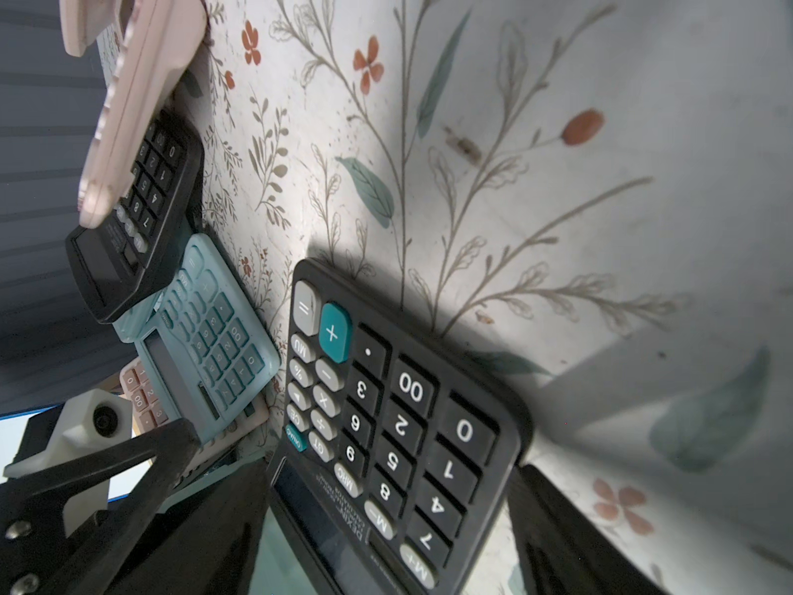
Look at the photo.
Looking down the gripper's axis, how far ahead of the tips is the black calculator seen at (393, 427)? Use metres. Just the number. 0.03
